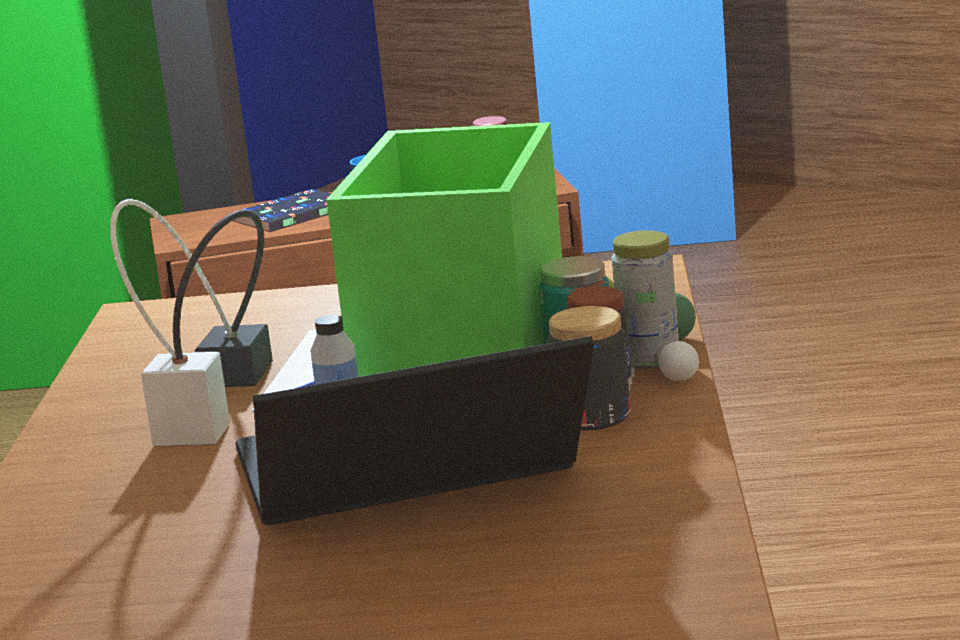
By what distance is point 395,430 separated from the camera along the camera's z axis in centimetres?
180.2

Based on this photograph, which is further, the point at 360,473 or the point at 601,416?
the point at 601,416

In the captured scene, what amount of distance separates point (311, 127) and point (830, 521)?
2900mm

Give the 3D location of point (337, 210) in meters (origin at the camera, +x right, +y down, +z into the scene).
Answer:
(-0.153, -0.118, 2.122)

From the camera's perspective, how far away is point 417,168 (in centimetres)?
239.5

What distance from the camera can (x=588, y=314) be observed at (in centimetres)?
202.0

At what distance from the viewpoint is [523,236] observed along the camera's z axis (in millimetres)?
2155

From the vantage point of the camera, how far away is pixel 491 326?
7.007 feet

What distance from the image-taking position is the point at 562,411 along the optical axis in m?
1.85

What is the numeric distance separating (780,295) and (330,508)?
9.653ft

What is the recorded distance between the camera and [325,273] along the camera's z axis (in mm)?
3631

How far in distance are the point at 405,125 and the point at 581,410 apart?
4.48m

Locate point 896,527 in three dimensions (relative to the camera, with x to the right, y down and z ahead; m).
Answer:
(0.727, 0.362, 3.446)

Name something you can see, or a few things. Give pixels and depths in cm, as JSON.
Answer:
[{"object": "ball", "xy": [678, 361], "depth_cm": 209.9}]

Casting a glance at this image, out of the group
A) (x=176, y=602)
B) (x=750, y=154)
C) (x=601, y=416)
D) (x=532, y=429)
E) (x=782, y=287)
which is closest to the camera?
(x=176, y=602)

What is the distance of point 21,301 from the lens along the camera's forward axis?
450.2 cm

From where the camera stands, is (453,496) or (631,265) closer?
(453,496)

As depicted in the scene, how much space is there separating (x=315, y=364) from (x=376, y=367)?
0.329 ft
